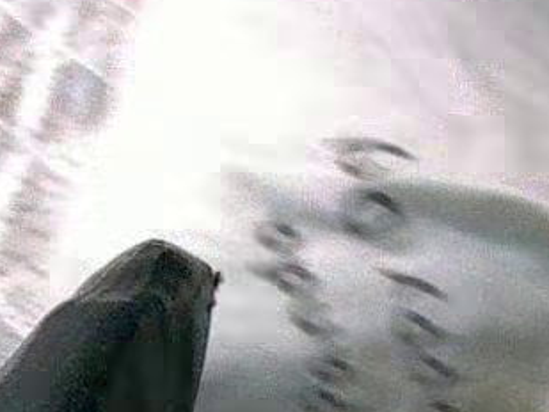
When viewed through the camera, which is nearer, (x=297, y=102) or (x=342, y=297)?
(x=342, y=297)

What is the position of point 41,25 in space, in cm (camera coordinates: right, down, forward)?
(-19.2, -15.1, 66.1)

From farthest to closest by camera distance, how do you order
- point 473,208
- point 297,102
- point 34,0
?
1. point 34,0
2. point 297,102
3. point 473,208

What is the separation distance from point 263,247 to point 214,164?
48 millimetres

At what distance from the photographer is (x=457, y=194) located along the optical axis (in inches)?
10.91

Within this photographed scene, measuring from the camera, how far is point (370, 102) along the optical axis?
1.053ft

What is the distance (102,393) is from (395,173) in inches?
9.11

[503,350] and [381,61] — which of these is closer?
[503,350]

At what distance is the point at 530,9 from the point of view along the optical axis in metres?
0.393

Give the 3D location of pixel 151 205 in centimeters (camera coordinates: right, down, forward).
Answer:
(-5.0, 0.0, 31.5)

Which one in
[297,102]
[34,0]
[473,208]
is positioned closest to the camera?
[473,208]

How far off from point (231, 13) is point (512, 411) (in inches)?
9.96

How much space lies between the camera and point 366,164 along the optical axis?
29.5cm

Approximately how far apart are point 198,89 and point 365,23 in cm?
8.9

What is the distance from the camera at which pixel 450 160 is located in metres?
0.291

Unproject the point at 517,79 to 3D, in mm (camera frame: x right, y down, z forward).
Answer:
(115, -60, 333)

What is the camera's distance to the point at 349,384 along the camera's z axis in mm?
281

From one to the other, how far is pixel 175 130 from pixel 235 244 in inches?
3.03

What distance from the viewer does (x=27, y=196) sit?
0.483m

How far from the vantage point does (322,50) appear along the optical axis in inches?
13.96

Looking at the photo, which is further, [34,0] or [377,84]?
[34,0]

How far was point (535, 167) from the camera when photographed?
0.287 m

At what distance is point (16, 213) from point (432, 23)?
27.2cm
